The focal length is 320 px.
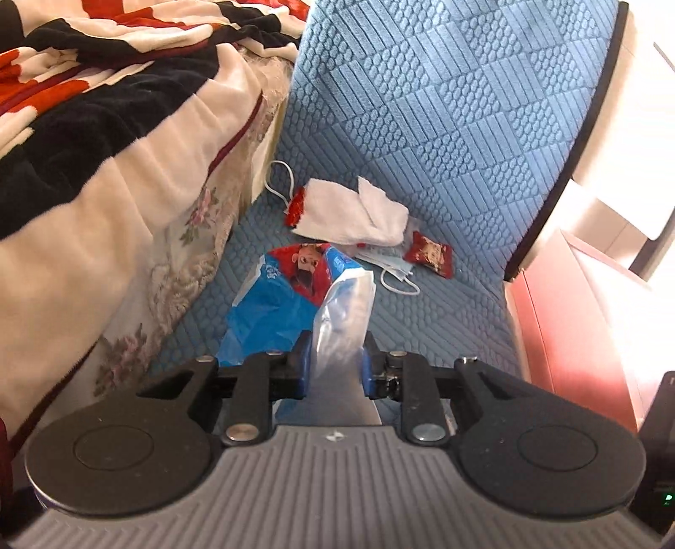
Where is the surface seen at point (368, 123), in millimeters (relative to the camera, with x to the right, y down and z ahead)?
(38, -173, 355)

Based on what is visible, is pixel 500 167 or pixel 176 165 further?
pixel 500 167

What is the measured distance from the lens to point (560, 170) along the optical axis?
1.064ft

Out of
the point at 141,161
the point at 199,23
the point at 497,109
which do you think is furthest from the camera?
the point at 199,23

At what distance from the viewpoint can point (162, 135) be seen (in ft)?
0.67

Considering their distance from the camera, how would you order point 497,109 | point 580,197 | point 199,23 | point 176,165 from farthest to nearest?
point 580,197 → point 199,23 → point 497,109 → point 176,165

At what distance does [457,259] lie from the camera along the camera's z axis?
42.3 centimetres

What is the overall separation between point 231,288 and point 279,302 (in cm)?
15.2

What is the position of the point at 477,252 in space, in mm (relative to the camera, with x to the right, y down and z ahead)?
(203, -21, 427)

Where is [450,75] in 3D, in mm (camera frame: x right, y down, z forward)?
(130, -218, 298)

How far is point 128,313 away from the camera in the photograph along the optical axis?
0.20 meters

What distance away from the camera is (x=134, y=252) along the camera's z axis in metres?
0.17

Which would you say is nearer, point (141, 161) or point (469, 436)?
point (469, 436)

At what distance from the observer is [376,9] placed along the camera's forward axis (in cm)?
26.6

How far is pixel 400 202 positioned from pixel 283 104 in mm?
204

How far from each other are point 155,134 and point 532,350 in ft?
1.51

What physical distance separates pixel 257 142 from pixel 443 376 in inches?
13.56

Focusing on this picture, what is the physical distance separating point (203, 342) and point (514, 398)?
0.823 ft

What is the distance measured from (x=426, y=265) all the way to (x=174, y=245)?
11.90 inches

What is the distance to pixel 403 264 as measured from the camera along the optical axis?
15.68 inches

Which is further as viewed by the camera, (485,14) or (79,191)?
(485,14)

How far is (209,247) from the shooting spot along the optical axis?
30.8 centimetres

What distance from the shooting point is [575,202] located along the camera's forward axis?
0.79 meters
